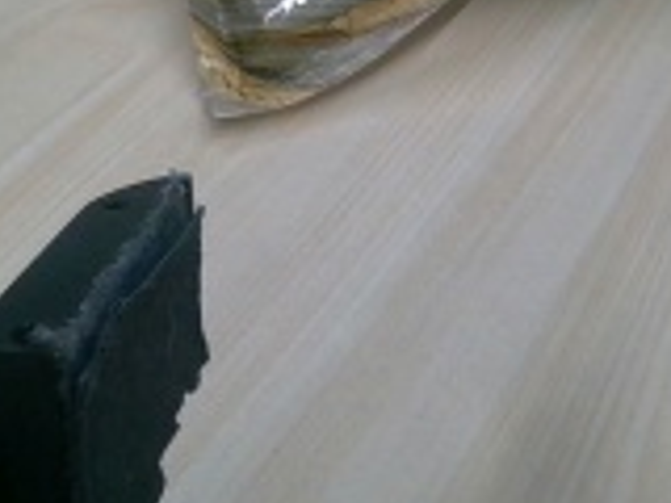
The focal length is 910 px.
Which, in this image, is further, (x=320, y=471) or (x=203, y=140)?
(x=203, y=140)

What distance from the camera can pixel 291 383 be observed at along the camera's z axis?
180 millimetres

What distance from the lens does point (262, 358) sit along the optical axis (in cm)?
18.3

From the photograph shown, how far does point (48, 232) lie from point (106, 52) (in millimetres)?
58

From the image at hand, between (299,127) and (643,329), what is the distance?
0.092 meters

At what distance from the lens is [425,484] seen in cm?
16.7

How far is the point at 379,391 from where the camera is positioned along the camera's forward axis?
178 millimetres

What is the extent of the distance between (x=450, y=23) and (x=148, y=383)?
0.177 m

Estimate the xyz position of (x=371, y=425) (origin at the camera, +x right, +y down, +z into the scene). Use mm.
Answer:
(7, 32, 174)

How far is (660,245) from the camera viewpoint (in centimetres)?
19.5

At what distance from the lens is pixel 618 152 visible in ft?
0.690

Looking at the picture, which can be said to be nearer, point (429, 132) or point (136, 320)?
point (136, 320)

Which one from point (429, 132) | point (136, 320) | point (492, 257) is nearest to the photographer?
point (136, 320)

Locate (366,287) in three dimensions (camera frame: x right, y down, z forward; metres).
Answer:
(0.007, 0.007, 0.192)

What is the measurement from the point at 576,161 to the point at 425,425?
0.249 feet

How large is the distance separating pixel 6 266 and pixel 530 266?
0.364 feet

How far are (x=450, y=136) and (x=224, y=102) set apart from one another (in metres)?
0.055

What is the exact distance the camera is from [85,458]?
0.073 meters

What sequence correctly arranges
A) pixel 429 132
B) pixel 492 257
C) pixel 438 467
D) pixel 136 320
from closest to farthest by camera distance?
pixel 136 320, pixel 438 467, pixel 492 257, pixel 429 132

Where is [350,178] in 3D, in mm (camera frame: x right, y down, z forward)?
(4, -17, 209)

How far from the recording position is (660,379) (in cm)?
17.6

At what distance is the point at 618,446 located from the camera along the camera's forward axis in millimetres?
169

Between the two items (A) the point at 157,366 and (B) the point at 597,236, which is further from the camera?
(B) the point at 597,236
